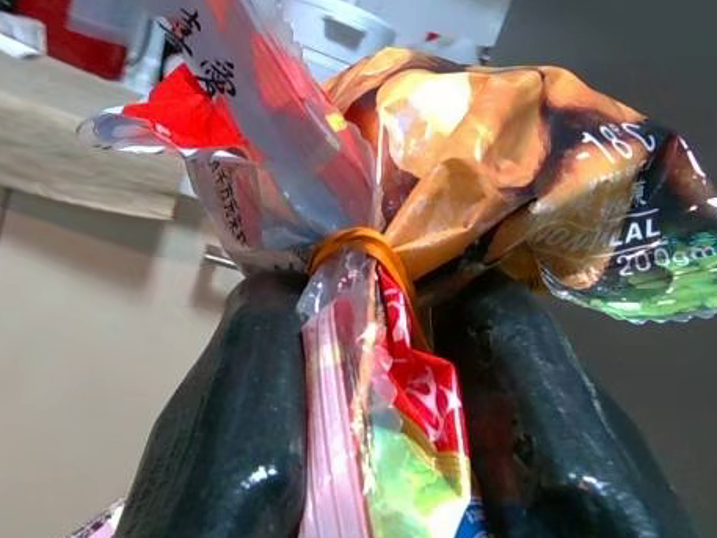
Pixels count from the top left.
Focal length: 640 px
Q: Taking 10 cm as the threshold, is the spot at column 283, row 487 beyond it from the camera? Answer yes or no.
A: No.
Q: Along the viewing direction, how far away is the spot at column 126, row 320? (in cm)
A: 61.5 cm.
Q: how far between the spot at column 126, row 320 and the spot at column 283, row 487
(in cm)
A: 60.1 cm.
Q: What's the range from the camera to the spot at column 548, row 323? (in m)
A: 0.074 m.
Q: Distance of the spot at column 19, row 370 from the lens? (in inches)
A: 24.1 in.
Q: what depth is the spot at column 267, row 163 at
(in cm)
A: 7.5 cm.
